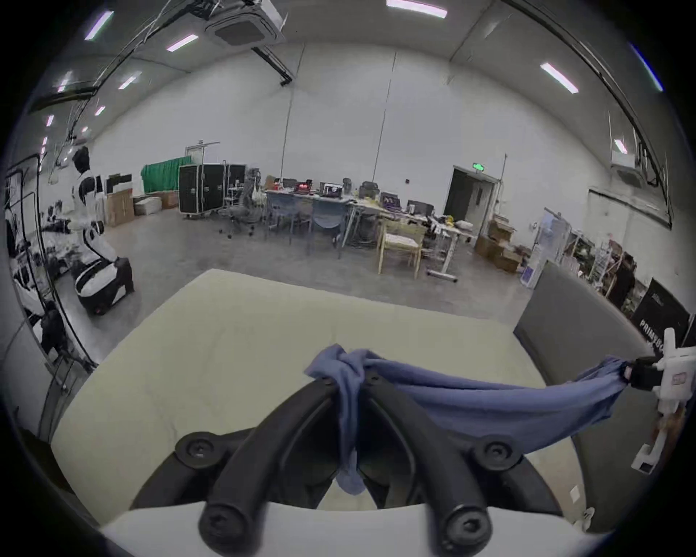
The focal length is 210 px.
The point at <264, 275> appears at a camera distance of 2.2 m.
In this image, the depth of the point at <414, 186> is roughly 5.0 m.
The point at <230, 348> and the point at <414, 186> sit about 5.6 m from each other.
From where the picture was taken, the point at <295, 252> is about 2.9 m away.
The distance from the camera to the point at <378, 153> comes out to 4.7 m.
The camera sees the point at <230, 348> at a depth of 0.7 m.
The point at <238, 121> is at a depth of 4.5 m.
